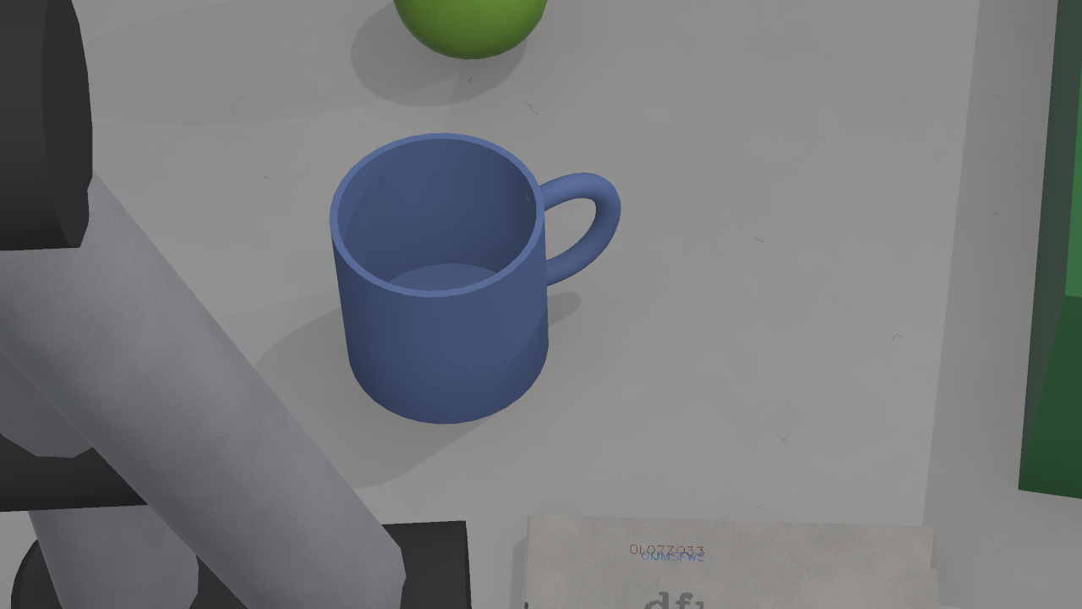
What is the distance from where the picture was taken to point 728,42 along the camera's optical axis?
1066 millimetres

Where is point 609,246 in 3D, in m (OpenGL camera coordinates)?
(0.028, 0.024, -0.995)

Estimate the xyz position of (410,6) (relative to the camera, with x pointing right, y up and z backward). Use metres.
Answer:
(-0.056, 0.128, -1.029)

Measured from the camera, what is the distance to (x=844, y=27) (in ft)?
3.513

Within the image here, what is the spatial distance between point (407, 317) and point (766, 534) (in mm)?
156

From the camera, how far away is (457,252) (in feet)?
3.217

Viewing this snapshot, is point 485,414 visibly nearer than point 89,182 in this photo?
No

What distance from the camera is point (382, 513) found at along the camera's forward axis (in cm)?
91.6

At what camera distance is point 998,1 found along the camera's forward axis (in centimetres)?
107.9

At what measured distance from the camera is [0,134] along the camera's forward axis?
559 millimetres

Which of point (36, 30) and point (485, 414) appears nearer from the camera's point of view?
point (36, 30)

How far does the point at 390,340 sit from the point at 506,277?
0.054m

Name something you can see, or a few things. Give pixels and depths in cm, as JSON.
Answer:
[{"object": "mug", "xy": [446, 242], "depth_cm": 97.5}]

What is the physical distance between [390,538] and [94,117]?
34.1cm

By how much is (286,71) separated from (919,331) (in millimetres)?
305

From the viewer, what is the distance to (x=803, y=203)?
3.305ft

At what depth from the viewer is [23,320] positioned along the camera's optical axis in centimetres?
61.7

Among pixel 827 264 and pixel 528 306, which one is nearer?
pixel 528 306
